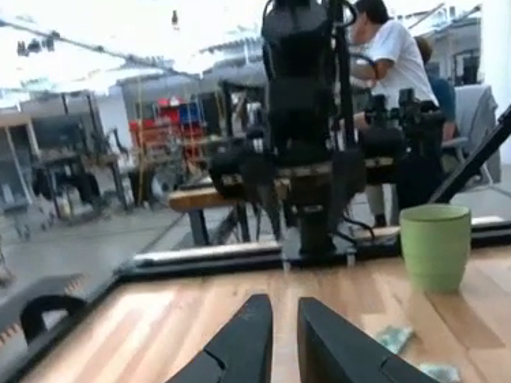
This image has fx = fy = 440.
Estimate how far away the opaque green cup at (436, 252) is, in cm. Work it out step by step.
Physical span ≈ 11.8 cm
Edges: (436, 205), (436, 290)
Apparent span = 290 - 205 = 85 px
Depth = focal length * physical span / apparent span = 440 * 11.8 / 85 = 61.1 cm
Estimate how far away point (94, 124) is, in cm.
486.0
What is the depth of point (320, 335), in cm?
8.4
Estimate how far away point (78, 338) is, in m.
0.622
